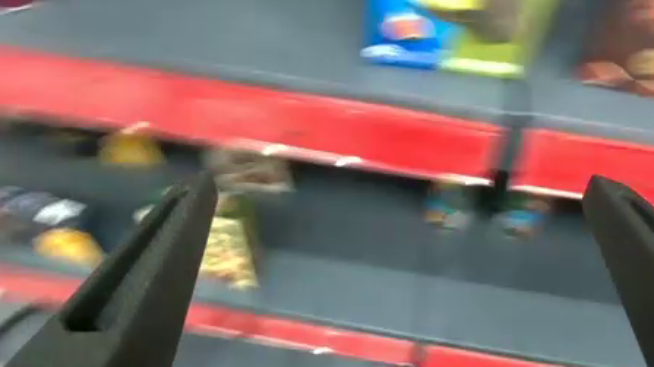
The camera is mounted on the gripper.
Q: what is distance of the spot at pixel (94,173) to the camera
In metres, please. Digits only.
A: 0.77
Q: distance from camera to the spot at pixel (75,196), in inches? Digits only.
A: 29
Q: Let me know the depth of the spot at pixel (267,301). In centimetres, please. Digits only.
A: 63
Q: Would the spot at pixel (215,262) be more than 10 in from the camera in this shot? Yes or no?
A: yes
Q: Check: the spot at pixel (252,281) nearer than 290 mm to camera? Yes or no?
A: no
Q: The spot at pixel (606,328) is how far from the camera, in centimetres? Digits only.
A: 58
